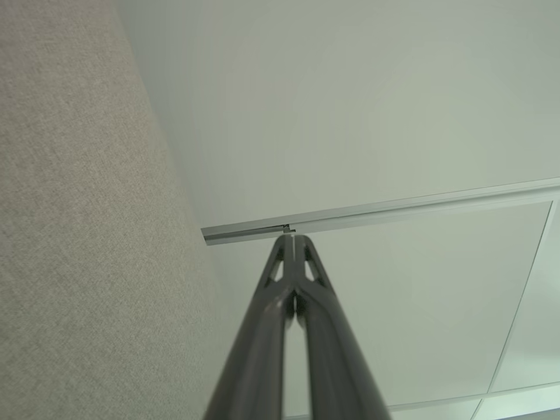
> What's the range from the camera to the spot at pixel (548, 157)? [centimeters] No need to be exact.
55
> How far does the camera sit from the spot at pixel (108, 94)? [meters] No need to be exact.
0.26
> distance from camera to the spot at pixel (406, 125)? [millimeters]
536
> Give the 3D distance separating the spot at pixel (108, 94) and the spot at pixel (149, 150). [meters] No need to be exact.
0.07
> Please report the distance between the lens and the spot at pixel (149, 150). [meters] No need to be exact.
0.32
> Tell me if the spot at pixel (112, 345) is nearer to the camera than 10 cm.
no
